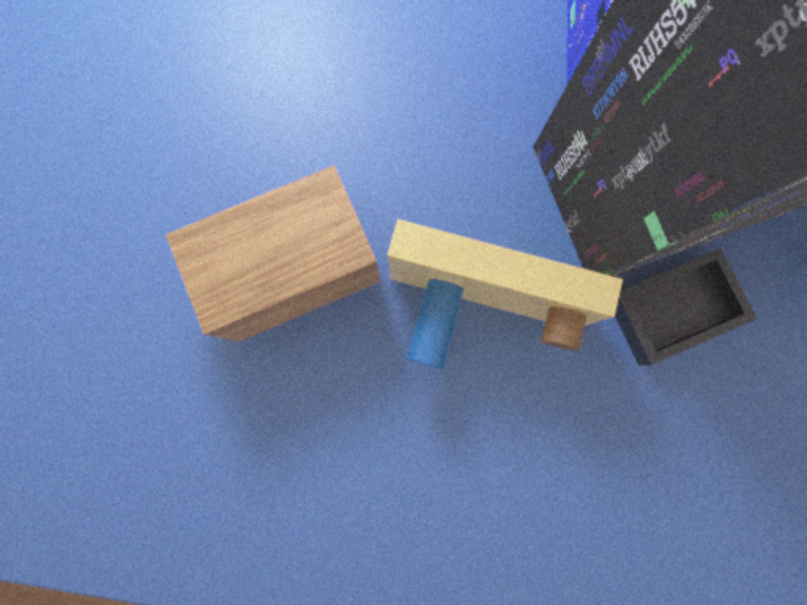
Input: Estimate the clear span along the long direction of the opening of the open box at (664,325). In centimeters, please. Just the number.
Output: 6.2
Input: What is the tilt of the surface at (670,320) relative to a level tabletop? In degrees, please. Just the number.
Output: 0
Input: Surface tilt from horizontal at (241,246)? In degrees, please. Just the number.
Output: 0
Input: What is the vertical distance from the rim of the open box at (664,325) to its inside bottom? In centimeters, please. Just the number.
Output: 1.3
